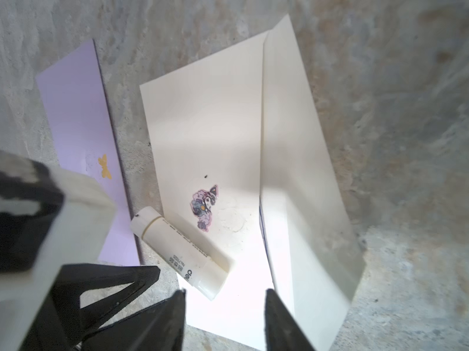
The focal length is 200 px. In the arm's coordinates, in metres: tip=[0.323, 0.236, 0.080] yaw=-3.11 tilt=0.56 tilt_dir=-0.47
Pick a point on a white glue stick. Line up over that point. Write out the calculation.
White glue stick: at (181, 249)
Where the gripper would land: (259, 244)
Error right in the picture ≈ -0.060 m
Error up in the picture ≈ -0.011 m
Picture right, in the arm's axes = (cos(yaw), sin(yaw)) = (cos(-3.11), sin(-3.11)) = (-1.000, -0.032)
Picture up, in the arm's axes = (-sin(yaw), cos(yaw)) = (0.032, -1.000)
Move = error right × picture right + error up × picture up = -0.060 × (-1.000, -0.032) + (-0.011) × (0.032, -1.000) = (0.060, 0.013) m
New position = tip + move = (0.323, 0.236) + (0.060, 0.013) = (0.383, 0.249) m
Length of the move = √(0.060² + 0.013²) = 0.061 m
Lined up before moving (within 0.02 m)? 0.061 ≥ 0.02, so no
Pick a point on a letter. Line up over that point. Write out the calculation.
Letter: at (77, 121)
Where the gripper would land: (259, 244)
Error right in the picture ≈ -0.208 m
Error up in the picture ≈ 0.093 m
Picture right, in the arm's axes = (cos(yaw), sin(yaw)) = (cos(-3.11), sin(-3.11)) = (-1.000, -0.032)
Picture up, in the arm's axes = (-sin(yaw), cos(yaw)) = (0.032, -1.000)
Move = error right × picture right + error up × picture up = -0.208 × (-1.000, -0.032) + 0.093 × (0.032, -1.000) = (0.211, -0.086) m
New position = tip + move = (0.323, 0.236) + (0.211, -0.086) = (0.534, 0.150) m
Length of the move = √(0.211² + (-0.086)²) = 0.228 m
Lined up before moving (within 0.02 m)? 0.228 ≥ 0.02, so no
